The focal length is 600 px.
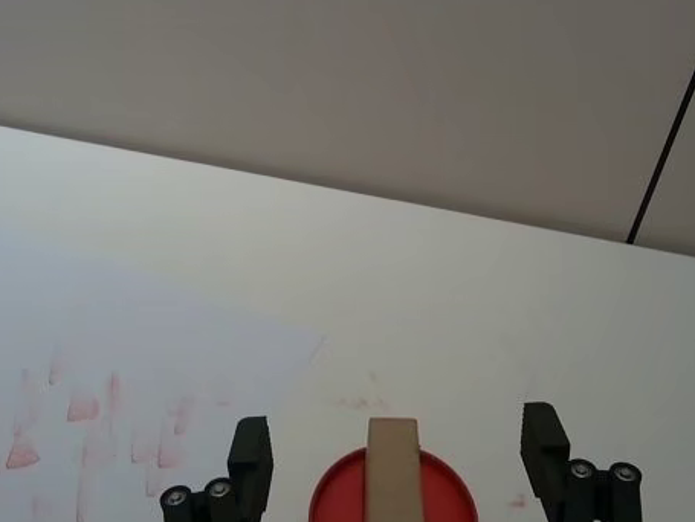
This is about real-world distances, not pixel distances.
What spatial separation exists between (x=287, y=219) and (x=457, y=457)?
19.6 centimetres

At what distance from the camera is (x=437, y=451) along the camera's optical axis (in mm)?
282

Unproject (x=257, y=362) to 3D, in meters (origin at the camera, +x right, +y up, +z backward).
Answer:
(-0.047, -0.054, -0.320)

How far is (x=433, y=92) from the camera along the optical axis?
1.355 feet

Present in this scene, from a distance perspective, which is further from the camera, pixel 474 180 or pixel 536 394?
pixel 474 180

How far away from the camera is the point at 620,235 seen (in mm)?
426

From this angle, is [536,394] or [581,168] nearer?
[536,394]

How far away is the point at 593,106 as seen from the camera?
1.281ft

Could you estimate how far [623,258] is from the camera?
39.6 cm

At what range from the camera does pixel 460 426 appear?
0.294m

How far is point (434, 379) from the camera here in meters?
0.316

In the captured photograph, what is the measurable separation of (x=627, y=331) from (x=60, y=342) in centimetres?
31.3

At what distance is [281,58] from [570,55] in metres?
0.195

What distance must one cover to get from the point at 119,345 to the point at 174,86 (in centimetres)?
22.2

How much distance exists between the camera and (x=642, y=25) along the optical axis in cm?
35.8

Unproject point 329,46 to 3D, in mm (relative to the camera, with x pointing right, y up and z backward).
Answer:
(-12, 146, -412)

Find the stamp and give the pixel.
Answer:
(394, 495)
